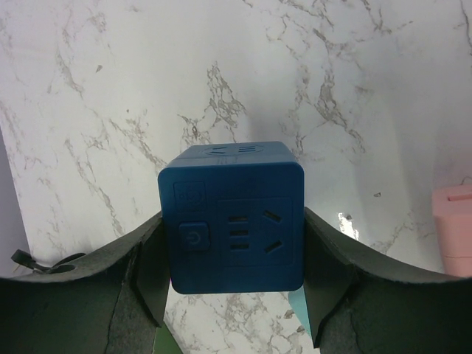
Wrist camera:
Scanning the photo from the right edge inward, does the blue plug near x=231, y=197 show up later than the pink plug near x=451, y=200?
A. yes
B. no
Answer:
A.
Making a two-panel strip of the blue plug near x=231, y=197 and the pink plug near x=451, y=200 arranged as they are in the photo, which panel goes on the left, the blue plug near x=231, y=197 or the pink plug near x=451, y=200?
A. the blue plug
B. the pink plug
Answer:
A.
